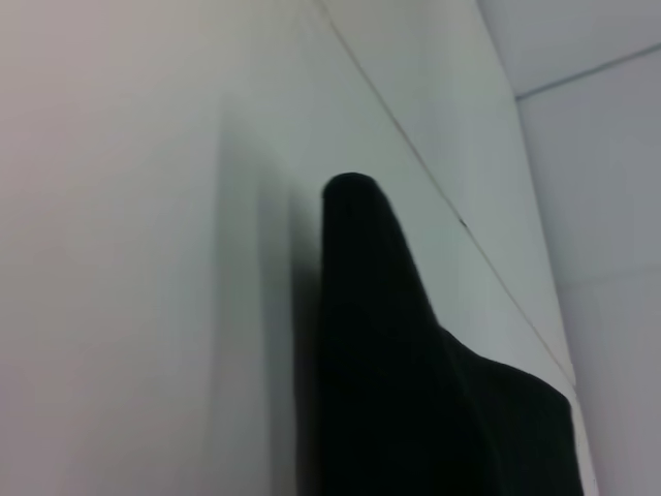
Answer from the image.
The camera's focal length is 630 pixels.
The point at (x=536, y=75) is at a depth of 1.080 m.
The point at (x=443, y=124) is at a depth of 0.547 m.
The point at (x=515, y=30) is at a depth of 1.020 m.
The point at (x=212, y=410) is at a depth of 0.172 m.
